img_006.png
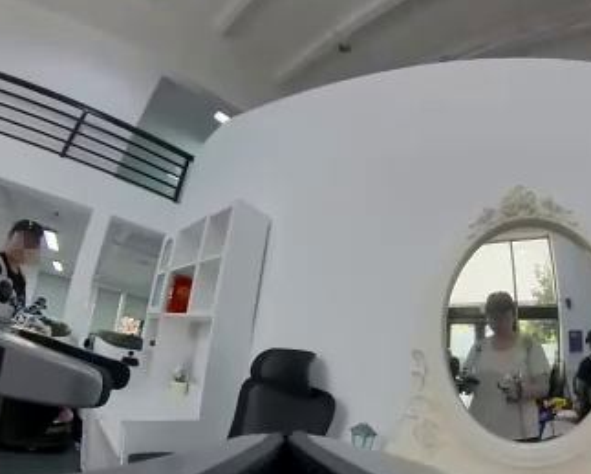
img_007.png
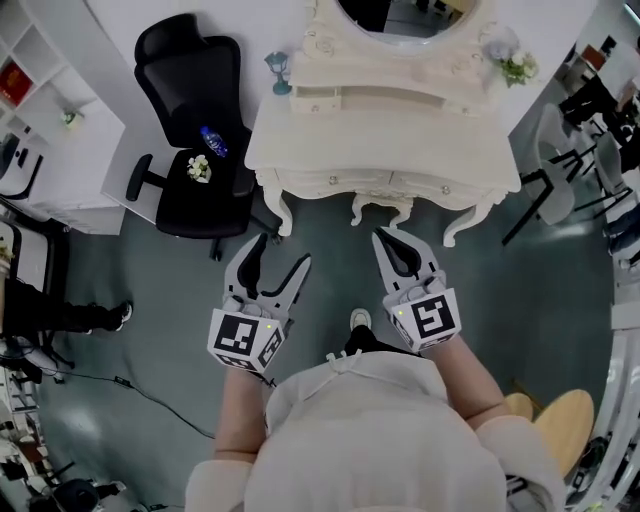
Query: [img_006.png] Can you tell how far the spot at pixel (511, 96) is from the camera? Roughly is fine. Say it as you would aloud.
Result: eighty-five centimetres
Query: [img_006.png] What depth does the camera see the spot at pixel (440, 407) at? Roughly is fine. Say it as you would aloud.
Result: fifty-nine centimetres
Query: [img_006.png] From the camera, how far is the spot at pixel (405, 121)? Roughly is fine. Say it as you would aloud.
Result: one hundred nineteen centimetres
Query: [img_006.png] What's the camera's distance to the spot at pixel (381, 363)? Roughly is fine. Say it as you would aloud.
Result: eighty-five centimetres
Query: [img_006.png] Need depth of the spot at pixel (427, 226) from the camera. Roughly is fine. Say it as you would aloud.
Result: ninety-two centimetres
